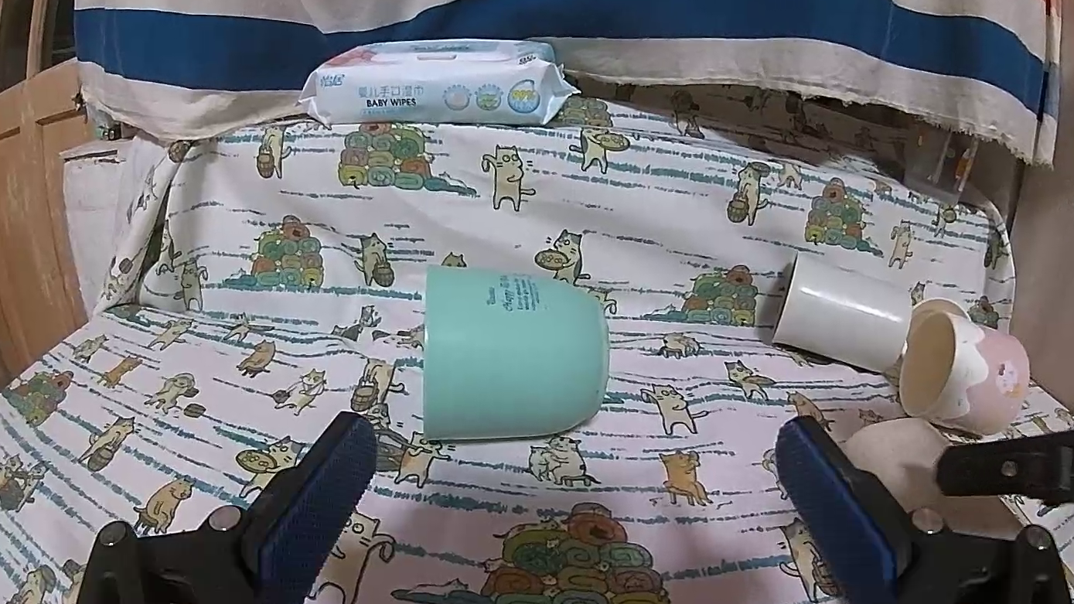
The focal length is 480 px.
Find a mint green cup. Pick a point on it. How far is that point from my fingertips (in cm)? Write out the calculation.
Where the fingertips would meet: at (571, 403), depth ~ 13.1 cm
Mint green cup: at (517, 350), depth ~ 21.5 cm
Forward = object depth - fingertip depth = 21.5 - 13.1 = 8.4 cm
Right of the fingertips ~ -2.5 cm
Down from the fingertips ~ -0.2 cm
Total distance = sqrt(forward**2 + right**2 + down**2) = sqrt(8.4**2 + (-2.5)**2 + (-0.2)**2) = 8.8 cm
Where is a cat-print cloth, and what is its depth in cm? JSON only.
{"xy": [607, 592], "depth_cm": 16.7}
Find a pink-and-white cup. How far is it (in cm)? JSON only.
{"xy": [963, 375], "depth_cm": 24.1}
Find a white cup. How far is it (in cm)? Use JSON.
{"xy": [843, 315], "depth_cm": 33.9}
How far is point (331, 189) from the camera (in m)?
0.343
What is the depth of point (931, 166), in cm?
39.3
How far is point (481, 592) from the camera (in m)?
0.161
